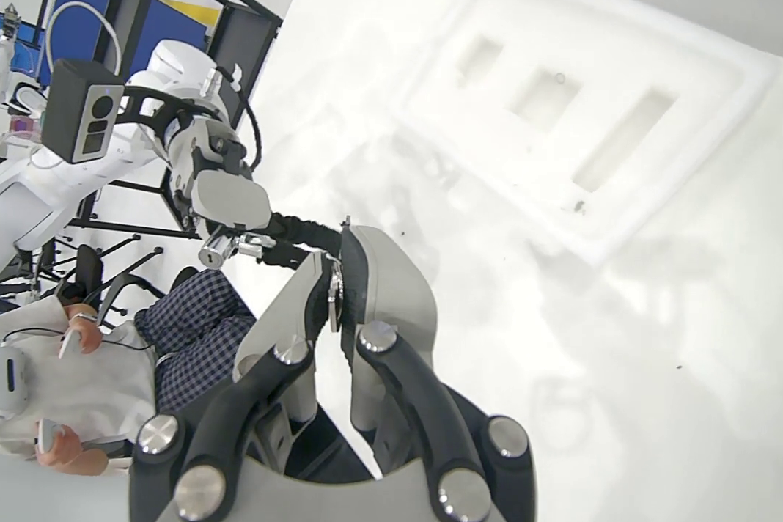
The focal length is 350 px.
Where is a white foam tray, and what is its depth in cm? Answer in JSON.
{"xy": [579, 100], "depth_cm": 32.7}
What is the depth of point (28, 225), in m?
0.430
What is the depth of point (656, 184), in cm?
28.4
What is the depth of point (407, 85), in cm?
44.1
